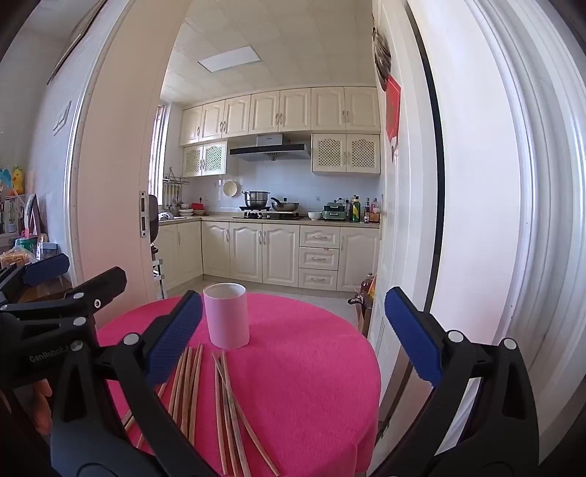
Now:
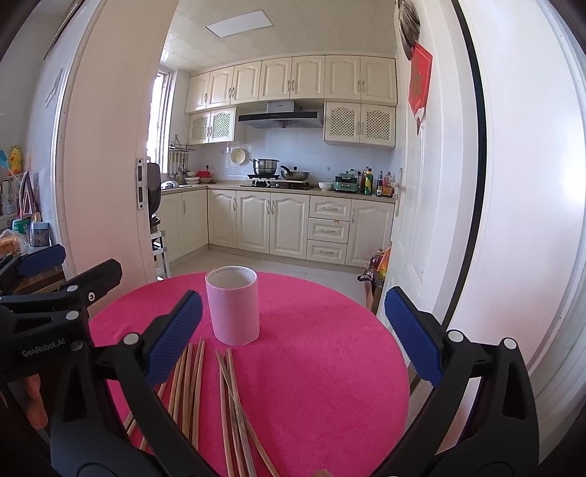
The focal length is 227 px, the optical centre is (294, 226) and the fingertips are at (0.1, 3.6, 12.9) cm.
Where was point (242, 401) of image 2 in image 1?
[233, 390]
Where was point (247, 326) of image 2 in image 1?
[239, 332]
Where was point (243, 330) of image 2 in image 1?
[235, 335]
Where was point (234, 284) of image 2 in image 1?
[226, 297]
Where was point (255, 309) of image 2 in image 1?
[246, 317]
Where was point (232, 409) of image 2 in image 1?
[225, 394]
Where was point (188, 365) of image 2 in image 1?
[188, 366]
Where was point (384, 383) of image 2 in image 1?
[357, 378]
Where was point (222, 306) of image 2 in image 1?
[217, 314]
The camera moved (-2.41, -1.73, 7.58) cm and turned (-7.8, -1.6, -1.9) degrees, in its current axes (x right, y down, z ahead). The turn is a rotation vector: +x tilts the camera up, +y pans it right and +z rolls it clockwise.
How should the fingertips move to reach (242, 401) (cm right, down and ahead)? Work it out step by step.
In image 1: (233, 390)
Lens distortion: too large to triangulate
Depth by eye ≈ 21.0 cm
Right of the camera ≈ -6.4 cm
Down from the camera ≈ 21.4 cm
Offset = (right, down, depth) − fingertips = (-6.4, 21.4, 21.0) − (0.1, 3.6, 12.9) = (-6.5, 17.8, 8.1) cm
Would the fingertips close on that exact spot? no
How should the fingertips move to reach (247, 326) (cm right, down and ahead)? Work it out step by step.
In image 1: (239, 332)
Lens distortion: too large to triangulate
Depth by eye ≈ 31.5 cm
Right of the camera ≈ -7.2 cm
Down from the camera ≈ 15.1 cm
Offset = (right, down, depth) − fingertips = (-7.2, 15.1, 31.5) − (0.1, 3.6, 12.9) = (-7.3, 11.5, 18.6) cm
Would the fingertips close on that exact spot? no
